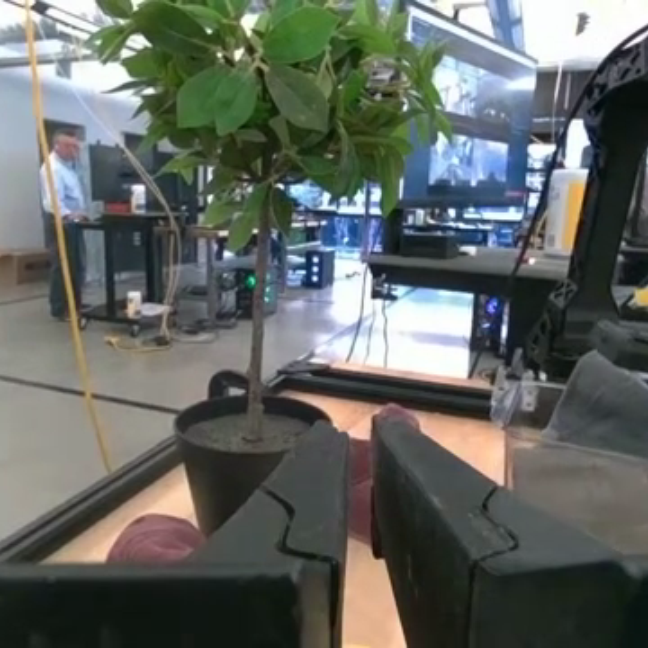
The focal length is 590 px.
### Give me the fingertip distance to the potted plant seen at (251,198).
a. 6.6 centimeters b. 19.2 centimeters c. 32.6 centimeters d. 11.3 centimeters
c

